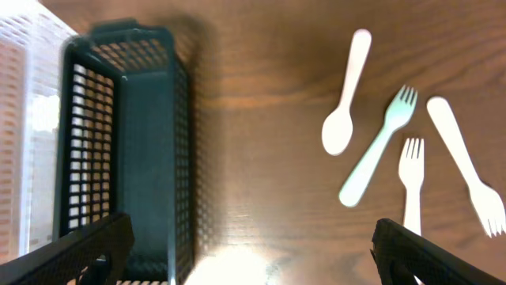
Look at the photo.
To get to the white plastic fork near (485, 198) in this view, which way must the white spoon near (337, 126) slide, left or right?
right
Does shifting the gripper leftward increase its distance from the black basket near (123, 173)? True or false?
false
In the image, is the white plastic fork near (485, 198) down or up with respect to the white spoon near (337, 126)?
down
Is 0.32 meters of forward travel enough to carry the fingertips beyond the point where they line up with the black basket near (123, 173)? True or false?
true
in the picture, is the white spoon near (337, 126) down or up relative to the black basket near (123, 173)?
up
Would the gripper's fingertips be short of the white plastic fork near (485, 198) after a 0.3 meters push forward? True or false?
false
